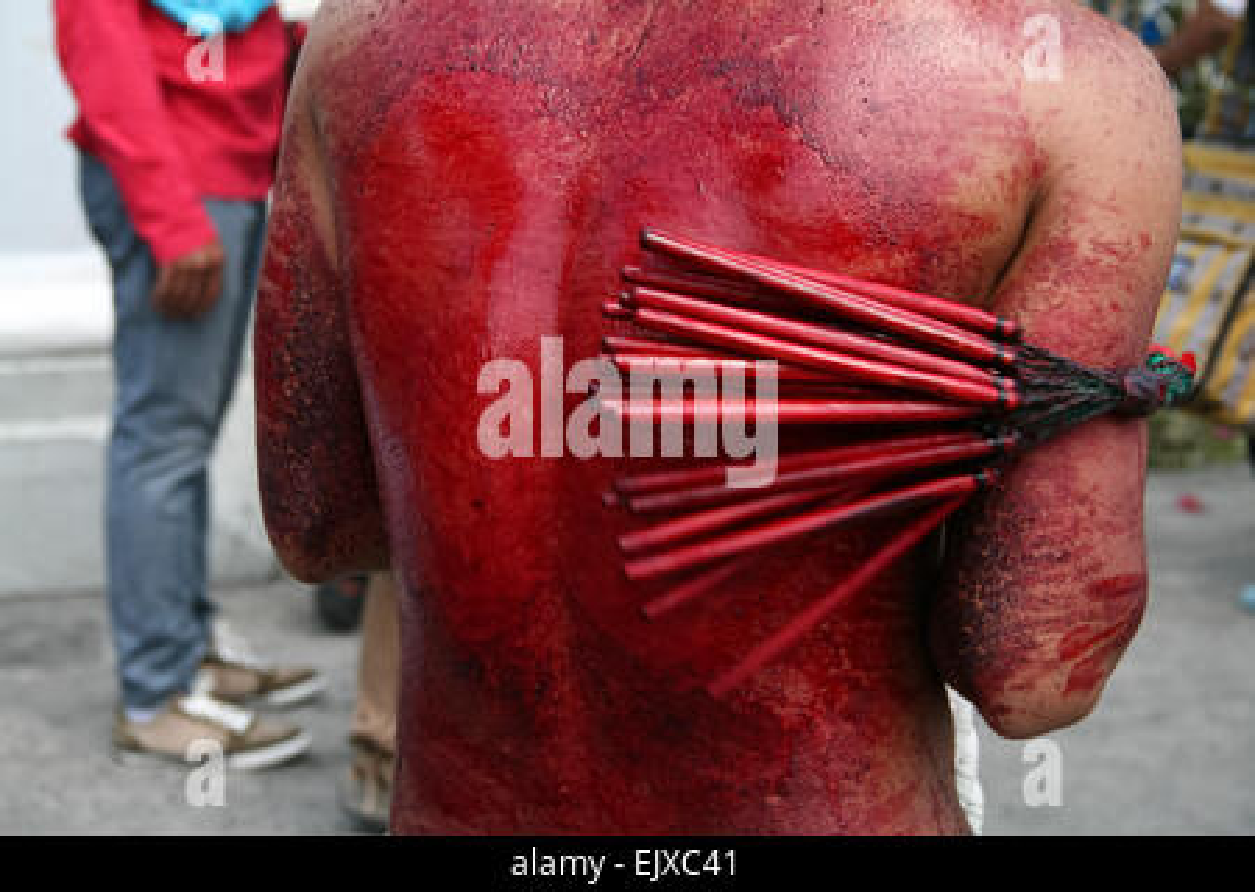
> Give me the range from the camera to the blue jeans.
The camera is 3.57 metres from the blue jeans.
